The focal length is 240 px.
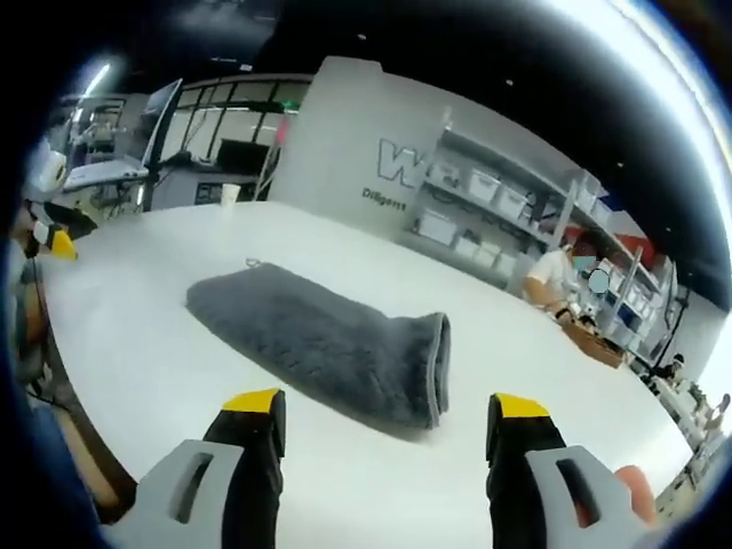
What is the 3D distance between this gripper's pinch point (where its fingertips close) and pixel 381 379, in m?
0.12

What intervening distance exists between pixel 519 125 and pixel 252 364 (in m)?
3.44

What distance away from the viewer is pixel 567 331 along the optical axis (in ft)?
2.93

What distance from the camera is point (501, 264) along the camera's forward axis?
7.899 ft

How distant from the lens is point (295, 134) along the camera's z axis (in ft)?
7.89

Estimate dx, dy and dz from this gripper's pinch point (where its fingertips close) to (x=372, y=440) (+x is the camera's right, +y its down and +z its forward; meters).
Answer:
(-0.019, 0.091, 0.066)

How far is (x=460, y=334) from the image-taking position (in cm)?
48.4

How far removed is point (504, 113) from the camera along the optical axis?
83.83 inches

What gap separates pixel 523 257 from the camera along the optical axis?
1.54m

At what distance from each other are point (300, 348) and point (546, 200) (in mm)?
3271

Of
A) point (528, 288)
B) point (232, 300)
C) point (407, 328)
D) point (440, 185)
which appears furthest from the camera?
point (440, 185)

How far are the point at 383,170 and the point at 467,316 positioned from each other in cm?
242.3

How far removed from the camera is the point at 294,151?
97.68 inches

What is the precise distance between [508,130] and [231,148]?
370.4cm

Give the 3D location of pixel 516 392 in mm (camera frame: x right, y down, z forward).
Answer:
(237, 187, 343)

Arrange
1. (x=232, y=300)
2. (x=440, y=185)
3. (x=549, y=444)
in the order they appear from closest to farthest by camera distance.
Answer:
(x=549, y=444) → (x=232, y=300) → (x=440, y=185)

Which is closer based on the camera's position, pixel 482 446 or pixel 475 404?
pixel 482 446

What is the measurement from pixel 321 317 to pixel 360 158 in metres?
2.70

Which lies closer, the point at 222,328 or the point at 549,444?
the point at 549,444

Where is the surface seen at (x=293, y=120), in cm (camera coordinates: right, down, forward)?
(-106.9, -203.5, 234.1)

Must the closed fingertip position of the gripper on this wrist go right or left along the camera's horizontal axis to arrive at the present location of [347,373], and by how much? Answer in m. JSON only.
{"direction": "left", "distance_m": 0.045}

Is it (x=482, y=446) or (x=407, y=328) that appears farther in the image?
(x=407, y=328)

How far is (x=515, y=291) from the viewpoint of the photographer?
1563 mm

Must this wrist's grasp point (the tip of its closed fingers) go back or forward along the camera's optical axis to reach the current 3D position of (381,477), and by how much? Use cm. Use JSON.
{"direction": "forward", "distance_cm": 3.0}

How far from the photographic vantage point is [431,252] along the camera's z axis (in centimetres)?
259.0

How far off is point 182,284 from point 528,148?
3.39 metres

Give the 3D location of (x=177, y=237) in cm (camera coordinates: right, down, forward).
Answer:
(-45.1, -10.8, 39.2)
